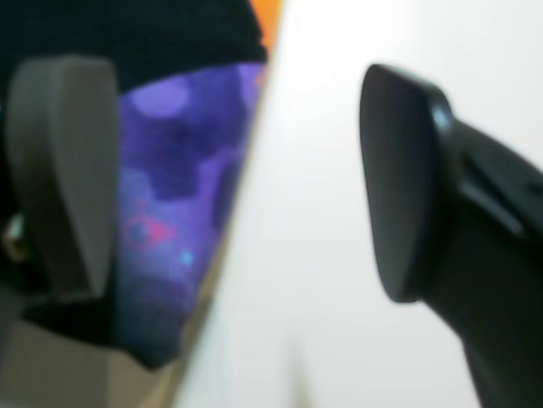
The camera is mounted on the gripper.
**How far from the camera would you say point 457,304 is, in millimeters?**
88 millimeters

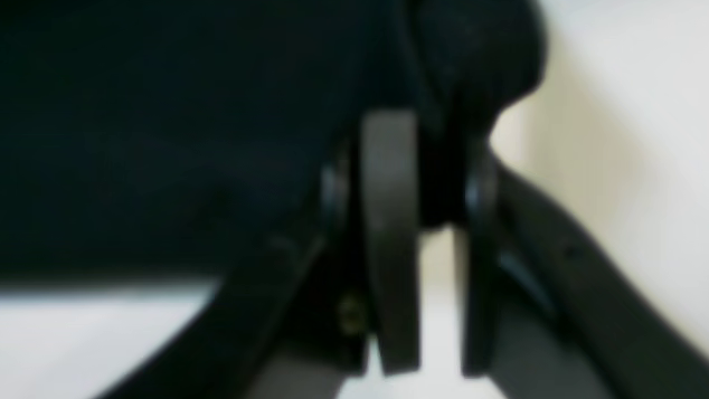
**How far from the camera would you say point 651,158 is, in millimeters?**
151 millimeters

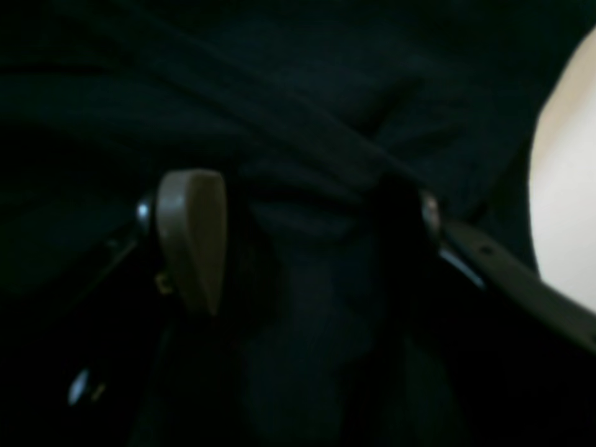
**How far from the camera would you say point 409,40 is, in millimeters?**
126 millimeters

